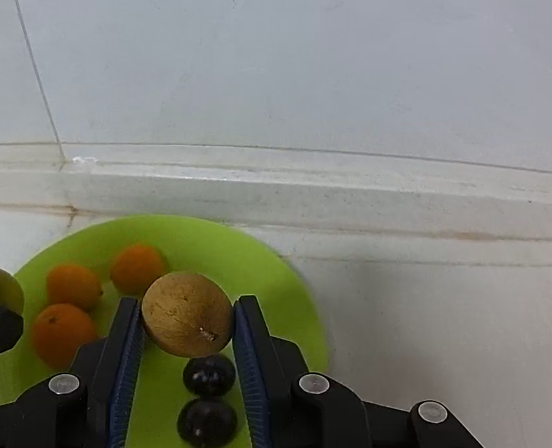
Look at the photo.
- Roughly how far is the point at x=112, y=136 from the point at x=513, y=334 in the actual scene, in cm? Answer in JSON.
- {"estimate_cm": 33.2}
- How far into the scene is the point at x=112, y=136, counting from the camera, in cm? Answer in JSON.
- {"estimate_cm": 27.8}
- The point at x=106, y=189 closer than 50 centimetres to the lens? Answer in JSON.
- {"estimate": true}
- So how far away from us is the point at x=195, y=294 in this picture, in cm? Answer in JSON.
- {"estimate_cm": 10.9}
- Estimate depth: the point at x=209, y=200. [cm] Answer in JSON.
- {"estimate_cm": 30.0}
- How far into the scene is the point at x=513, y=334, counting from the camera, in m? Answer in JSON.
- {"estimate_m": 0.250}
